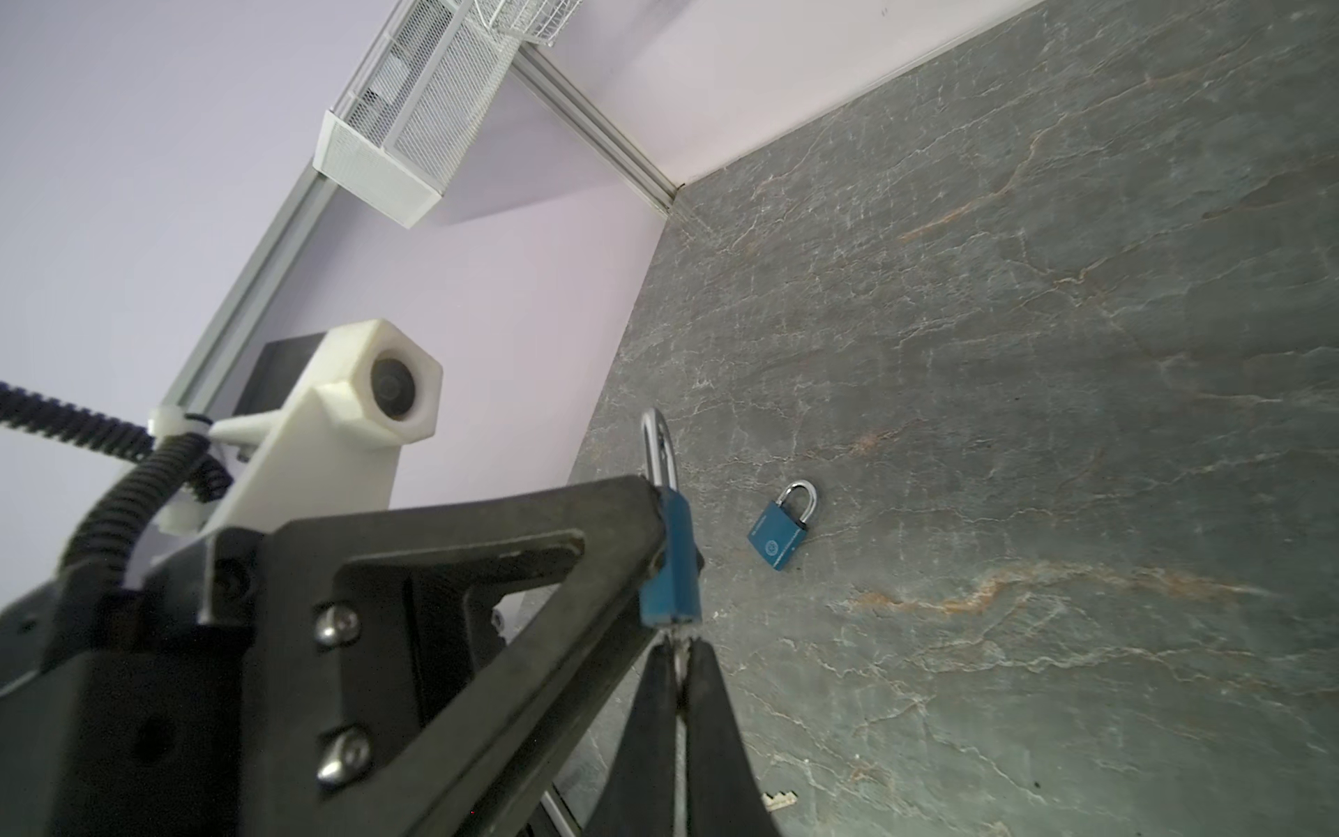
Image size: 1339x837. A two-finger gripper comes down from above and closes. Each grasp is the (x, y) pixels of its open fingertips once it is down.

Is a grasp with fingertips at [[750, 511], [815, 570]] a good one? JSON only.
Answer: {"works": true}

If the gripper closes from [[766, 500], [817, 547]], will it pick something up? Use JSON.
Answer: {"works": true}

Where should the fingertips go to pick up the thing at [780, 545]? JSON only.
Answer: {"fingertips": [[758, 492], [815, 580]]}

